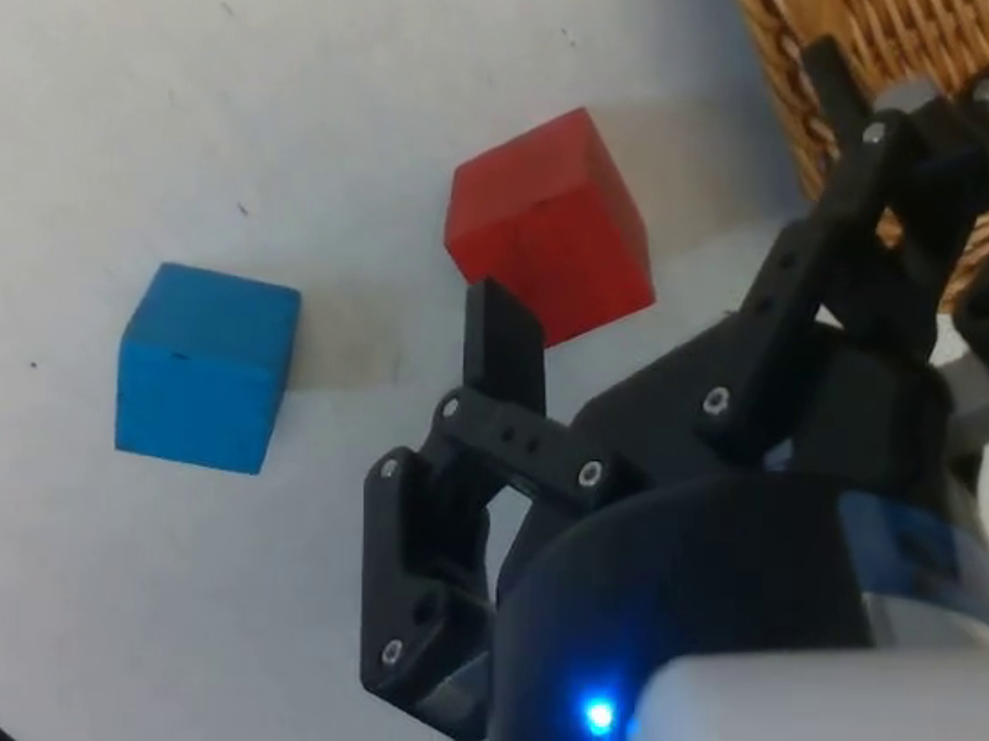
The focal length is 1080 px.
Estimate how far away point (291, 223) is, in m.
0.376
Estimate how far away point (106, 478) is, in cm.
45.1
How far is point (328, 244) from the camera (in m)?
0.380
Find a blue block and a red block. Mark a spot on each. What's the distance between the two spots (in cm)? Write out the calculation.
Blue block: pixel (207, 341), depth: about 35.7 cm
Red block: pixel (544, 219), depth: about 31.2 cm
Difference across the image: about 11.5 cm
Depth difference = 35.7 - 31.2 = 4.5 cm
Distance = sqrt(difference across the image^2 + depth difference^2) = sqrt(11.5^2 + 4.5^2) = 12.3 cm
